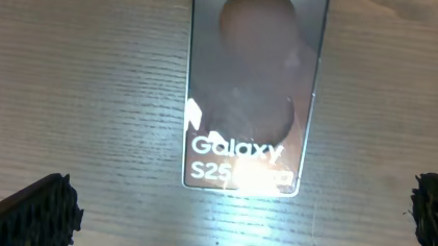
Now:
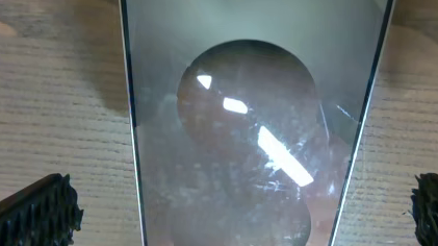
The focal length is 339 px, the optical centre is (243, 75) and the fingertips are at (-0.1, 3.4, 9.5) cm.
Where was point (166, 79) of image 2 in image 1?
[213, 9]
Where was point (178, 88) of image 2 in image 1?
[219, 15]
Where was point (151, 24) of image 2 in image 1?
out of view
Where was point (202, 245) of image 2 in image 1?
[224, 129]
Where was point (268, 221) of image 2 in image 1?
[267, 110]
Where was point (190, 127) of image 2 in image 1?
[224, 42]
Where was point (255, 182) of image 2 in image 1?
[260, 79]
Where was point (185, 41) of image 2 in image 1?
out of view
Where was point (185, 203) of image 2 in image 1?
[217, 94]
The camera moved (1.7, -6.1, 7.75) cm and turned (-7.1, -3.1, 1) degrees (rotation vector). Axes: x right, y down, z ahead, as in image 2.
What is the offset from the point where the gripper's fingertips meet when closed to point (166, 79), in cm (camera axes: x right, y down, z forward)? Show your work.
Same point in image 1: (213, 9)
Lens distortion: small
Corrected for the turn = (213, 9) rotated by (7.1, 3.1, -1) degrees = (229, -35)
Parallax in y = -35 − 79 = -114 px
Pixels from centre = -35 − 75 = -110 px
Depth = (focal length × move down − pixels from centre × move ahead) / parallax = (339 × (-6.1) − (-110) × 7.75) / (-114) = (-2067.9 − (-852.5)) / (-114) = -1215.4 / (-114) = 10.7 cm
Right of the camera = (x − centre x) × depth / focal length = (166 − 243) × 10.7 / 339 = -2.4 cm
Down from the camera = (y − centre y) × depth / focal length = (79 − 75) × 10.7 / 339 = 0.1 cm
From the fingertips = (right, down, depth) − fingertips = (-2.4, 0.1, 10.7) − (-0.1, 3.4, 9.5) = (-2.3, -3.3, 1.2) cm
Between the fingers? no
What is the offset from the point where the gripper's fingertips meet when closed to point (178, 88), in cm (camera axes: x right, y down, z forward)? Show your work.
Same point in image 1: (219, 15)
Lens distortion: small
Corrected for the turn = (219, 15) rotated by (7.1, 3.1, -1) degrees = (236, -29)
Parallax in y = -29 − 88 = -117 px
Pixels from centre = -29 − 75 = -104 px
Depth = (focal length × move down − pixels from centre × move ahead) / parallax = (339 × (-6.1) − (-104) × 7.75) / (-117) = (-2067.9 − (-806)) / (-117) = -1261.9 / (-117) = 10.8 cm
Right of the camera = (x − centre x) × depth / focal length = (178 − 243) × 10.8 / 339 = -2.1 cm
Down from the camera = (y − centre y) × depth / focal length = (88 − 75) × 10.8 / 339 = 0.4 cm
From the fingertips = (right, down, depth) − fingertips = (-2.1, 0.4, 10.8) − (-0.1, 3.4, 9.5) = (-2.0, -3.0, 1.3) cm
Between the fingers? no
